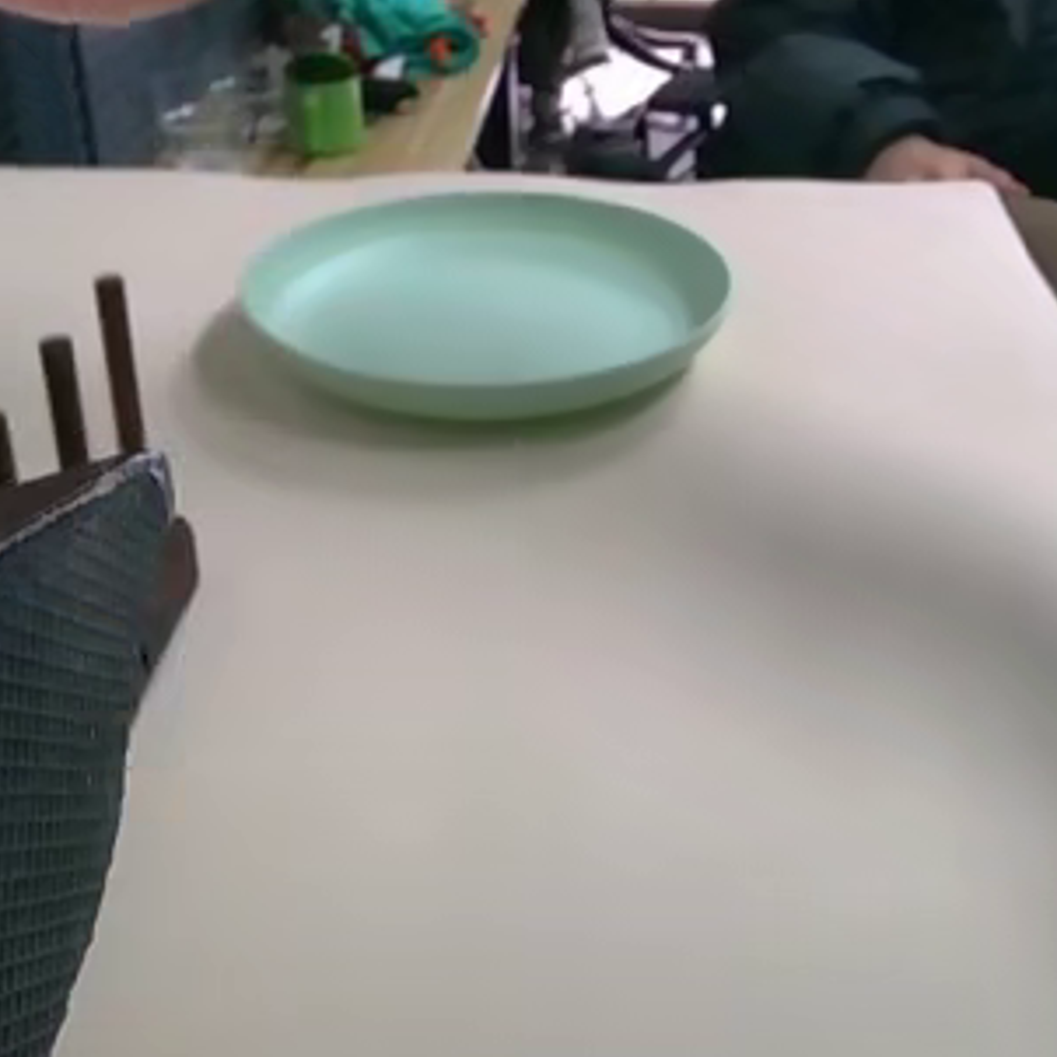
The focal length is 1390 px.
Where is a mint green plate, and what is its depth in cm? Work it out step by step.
Position in the image: (446, 306)
Edge pixels: (243, 306), (726, 306)
Apparent size = 726 − 243 = 483 px
Physical size ≈ 18.8 cm
Depth = focal length × physical size ÷ apparent size = 1390 × 18.8 ÷ 483 = 54.1 cm
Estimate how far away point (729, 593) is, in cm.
39.4
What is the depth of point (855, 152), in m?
0.913
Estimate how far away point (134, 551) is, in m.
0.097
